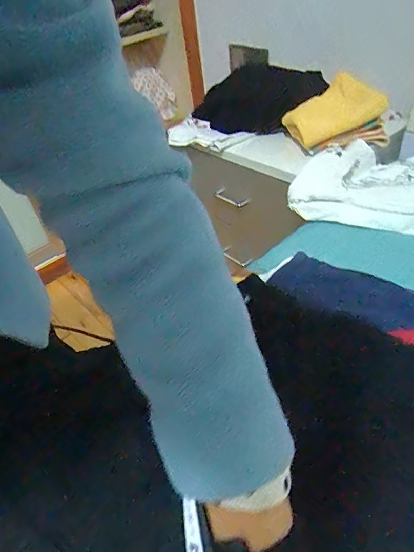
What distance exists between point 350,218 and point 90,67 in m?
0.60

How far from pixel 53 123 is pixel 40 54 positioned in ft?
0.10

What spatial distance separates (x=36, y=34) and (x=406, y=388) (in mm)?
358

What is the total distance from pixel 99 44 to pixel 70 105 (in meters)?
0.03

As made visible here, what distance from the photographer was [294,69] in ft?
3.14

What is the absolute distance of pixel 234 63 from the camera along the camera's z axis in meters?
1.30

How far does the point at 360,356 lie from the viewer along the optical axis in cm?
35.0

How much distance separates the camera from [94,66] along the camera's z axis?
6.86 inches

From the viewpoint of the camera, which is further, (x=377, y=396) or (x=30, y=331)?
(x=30, y=331)

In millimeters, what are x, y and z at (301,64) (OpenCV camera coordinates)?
(242, -546, 952)

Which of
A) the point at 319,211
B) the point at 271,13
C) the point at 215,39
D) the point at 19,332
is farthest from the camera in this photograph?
the point at 215,39

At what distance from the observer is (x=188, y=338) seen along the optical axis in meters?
0.20

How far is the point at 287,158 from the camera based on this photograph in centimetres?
94.5

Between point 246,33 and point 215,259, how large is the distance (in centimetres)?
124.4

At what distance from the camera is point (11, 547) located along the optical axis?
1.297ft

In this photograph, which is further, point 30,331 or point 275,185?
point 275,185

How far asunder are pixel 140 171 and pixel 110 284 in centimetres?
6.9

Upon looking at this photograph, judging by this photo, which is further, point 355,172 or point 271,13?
point 271,13

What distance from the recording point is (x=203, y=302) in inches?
7.95

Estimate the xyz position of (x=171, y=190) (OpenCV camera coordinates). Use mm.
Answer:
(-20, -47, 204)

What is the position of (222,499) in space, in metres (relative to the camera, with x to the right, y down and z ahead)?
(0.008, 0.111, 0.184)

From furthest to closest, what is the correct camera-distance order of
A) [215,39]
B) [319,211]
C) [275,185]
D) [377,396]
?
1. [215,39]
2. [275,185]
3. [319,211]
4. [377,396]

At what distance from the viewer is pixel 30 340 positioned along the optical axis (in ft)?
1.45
